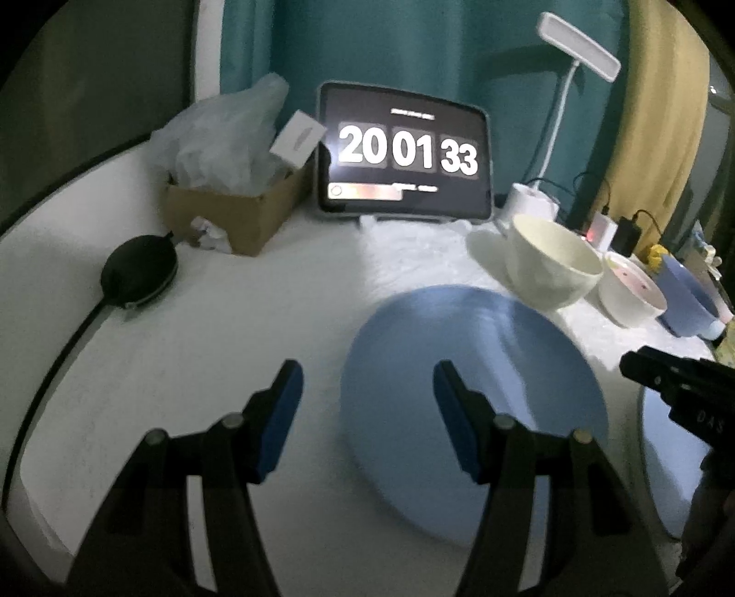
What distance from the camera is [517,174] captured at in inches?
14.61

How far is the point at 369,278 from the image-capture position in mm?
255

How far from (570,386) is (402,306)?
0.151m

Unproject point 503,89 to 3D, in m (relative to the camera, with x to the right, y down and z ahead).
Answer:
(0.204, -0.306, 0.295)

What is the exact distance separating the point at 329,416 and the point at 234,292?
13.5cm

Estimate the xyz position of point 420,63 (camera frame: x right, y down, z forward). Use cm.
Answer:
(8.0, -34.2, 30.1)

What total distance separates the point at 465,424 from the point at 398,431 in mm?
80

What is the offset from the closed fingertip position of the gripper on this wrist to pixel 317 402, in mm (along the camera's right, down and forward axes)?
(-29, 29, 30)

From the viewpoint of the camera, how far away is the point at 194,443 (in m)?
0.066

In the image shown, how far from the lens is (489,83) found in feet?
0.983

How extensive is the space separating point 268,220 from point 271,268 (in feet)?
0.160

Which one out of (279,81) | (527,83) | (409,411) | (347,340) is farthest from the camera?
(527,83)

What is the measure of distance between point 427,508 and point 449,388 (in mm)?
77

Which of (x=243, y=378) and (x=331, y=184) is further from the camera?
(x=331, y=184)

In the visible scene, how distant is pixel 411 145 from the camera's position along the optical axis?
313mm

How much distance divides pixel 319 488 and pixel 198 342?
0.132 metres

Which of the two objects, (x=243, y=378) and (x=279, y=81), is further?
(x=279, y=81)

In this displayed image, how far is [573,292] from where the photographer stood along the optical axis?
0.216 metres

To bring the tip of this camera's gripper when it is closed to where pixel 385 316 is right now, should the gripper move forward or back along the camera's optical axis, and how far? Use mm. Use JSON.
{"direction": "forward", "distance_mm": 60}

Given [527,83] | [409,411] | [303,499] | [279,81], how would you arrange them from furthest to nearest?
1. [527,83]
2. [279,81]
3. [409,411]
4. [303,499]

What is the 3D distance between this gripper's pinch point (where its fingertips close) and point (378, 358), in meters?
0.046

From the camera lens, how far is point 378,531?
0.105 metres

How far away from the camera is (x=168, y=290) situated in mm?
212

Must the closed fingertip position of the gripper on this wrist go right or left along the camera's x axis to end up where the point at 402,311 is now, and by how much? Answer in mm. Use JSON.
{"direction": "right", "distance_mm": 27}

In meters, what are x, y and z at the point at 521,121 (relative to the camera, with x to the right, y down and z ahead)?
(0.234, -0.264, 0.314)

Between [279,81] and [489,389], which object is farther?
[279,81]

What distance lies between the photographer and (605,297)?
253 millimetres
